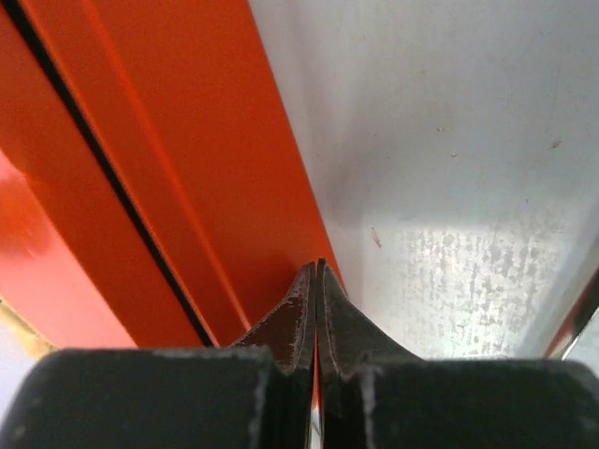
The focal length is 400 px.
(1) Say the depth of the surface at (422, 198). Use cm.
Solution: 12.5
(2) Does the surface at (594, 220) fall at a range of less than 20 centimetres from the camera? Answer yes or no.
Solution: yes
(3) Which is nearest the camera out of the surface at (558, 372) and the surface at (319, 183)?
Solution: surface at (558, 372)
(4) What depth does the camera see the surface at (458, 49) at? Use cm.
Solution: 9.4
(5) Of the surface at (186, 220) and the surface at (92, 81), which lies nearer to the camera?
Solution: surface at (92, 81)
